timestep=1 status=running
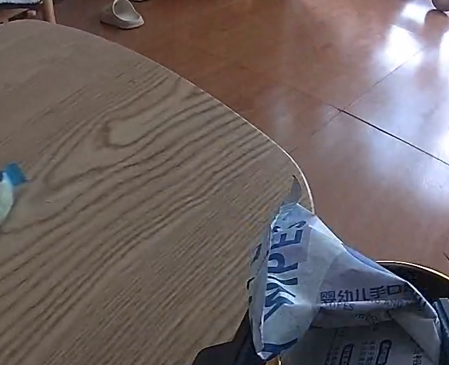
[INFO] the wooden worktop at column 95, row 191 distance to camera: 8.7 inches
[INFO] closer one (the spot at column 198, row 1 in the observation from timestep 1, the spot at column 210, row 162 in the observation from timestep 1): the spot at column 210, row 162 in the observation from timestep 1
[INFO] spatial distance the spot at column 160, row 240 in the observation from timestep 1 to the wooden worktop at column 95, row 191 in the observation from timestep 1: 2.1 inches
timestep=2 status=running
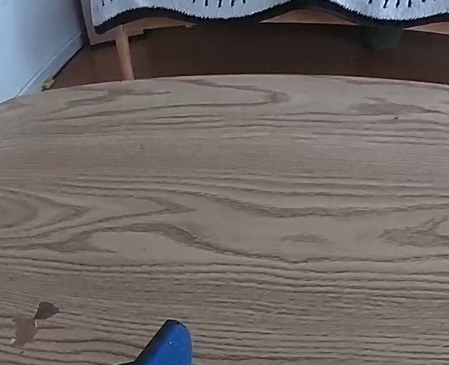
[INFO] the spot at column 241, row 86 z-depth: 15.6 inches
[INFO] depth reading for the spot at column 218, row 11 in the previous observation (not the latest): 60.8 inches
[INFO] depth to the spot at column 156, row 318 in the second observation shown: 9.0 inches
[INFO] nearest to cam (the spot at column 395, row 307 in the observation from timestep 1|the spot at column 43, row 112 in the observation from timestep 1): the spot at column 395, row 307 in the observation from timestep 1
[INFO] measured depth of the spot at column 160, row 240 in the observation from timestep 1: 7.7 inches
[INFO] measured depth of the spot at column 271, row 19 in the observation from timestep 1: 58.7 inches
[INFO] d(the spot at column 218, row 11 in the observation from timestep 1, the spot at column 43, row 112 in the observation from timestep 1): 55.7 inches
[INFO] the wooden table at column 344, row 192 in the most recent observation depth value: 10.8 inches
